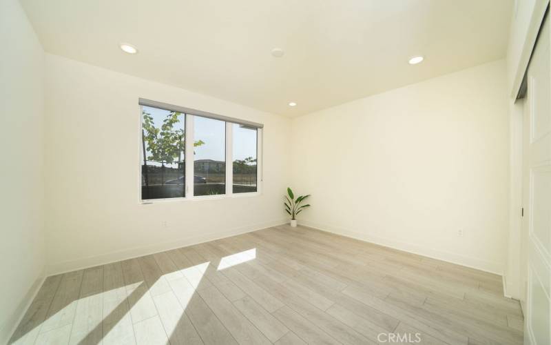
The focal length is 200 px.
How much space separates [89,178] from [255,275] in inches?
97.2

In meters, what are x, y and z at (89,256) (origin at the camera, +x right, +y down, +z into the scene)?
(-2.38, 1.07, 2.61)

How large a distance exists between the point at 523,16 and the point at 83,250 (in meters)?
4.71

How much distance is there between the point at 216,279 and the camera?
235cm

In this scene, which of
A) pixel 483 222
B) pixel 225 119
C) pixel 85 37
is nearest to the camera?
pixel 85 37

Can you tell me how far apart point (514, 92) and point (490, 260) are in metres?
2.00

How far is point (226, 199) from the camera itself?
155 inches

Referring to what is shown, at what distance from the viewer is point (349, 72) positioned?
284 centimetres

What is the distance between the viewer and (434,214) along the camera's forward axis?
2957 millimetres

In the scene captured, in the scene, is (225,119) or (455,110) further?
(225,119)

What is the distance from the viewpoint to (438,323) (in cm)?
166

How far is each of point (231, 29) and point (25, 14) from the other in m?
1.79

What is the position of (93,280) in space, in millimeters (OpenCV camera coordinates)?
(-2065, 1222, 2307)

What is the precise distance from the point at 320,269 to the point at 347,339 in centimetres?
111

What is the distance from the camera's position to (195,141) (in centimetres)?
362

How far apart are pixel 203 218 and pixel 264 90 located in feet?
8.11

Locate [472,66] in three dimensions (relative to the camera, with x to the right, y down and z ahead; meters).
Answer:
(2.56, -1.38, 2.65)

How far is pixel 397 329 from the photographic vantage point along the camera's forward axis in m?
1.60

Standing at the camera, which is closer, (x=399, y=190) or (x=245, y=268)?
(x=245, y=268)

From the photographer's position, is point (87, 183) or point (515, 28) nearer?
point (515, 28)

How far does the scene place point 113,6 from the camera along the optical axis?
174 cm

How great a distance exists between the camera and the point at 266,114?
4.66 m

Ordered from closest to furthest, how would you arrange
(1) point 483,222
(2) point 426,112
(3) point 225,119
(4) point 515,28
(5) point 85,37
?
(4) point 515,28
(5) point 85,37
(1) point 483,222
(2) point 426,112
(3) point 225,119
